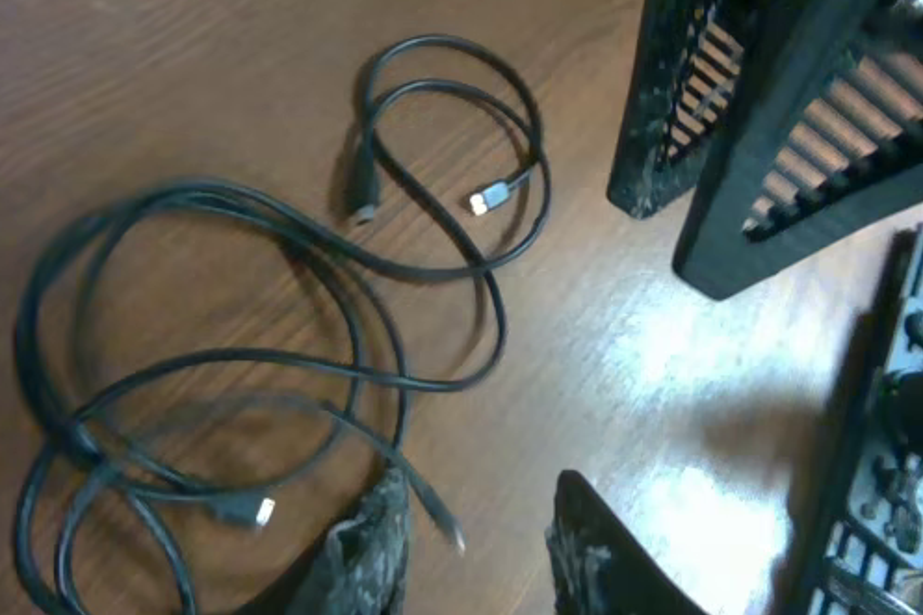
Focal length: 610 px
What lateral offset do the fingertips have to make up to be aligned with the plug at <242, 510>? Left 11.9cm
Up or down from the gripper's aim in the wrist cam: how far to the plug at <242, 510>? Down 14.9cm
Determine if the end effector, advanced 8cm along its pointing direction, would still be short of the plug at <242, 510>. Yes
